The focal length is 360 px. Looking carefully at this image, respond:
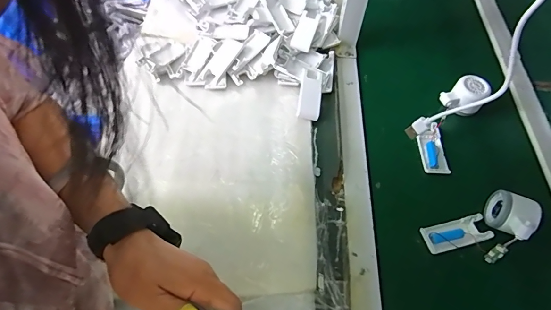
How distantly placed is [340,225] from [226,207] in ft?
0.570

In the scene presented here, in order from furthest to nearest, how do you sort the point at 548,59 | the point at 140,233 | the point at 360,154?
the point at 548,59, the point at 360,154, the point at 140,233

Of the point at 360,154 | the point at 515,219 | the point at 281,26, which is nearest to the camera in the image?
the point at 515,219

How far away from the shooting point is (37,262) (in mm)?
258

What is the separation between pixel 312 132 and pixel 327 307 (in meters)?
0.284

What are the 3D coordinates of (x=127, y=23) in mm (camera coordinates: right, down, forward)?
(-390, -346, 940)

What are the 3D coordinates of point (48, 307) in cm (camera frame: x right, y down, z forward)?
(-17.3, 11.6, 27.2)

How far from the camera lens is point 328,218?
54.5cm

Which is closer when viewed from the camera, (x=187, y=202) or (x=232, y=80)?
(x=187, y=202)

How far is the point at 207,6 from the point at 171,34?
0.101m

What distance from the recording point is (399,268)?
1.676 ft

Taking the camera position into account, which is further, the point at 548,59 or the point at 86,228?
the point at 548,59

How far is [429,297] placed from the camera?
0.483m

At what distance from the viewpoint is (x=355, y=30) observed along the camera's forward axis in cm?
70.9

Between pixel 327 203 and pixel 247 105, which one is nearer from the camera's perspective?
pixel 327 203

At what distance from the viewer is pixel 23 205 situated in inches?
10.04

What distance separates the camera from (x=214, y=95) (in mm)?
659

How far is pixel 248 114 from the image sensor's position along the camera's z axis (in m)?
0.643

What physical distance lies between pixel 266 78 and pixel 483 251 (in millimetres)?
458

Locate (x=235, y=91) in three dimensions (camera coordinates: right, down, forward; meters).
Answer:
(-0.074, -0.117, 0.663)

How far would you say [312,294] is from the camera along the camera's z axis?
48.2 centimetres

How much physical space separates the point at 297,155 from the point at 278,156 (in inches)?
1.29

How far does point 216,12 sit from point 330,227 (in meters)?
0.496
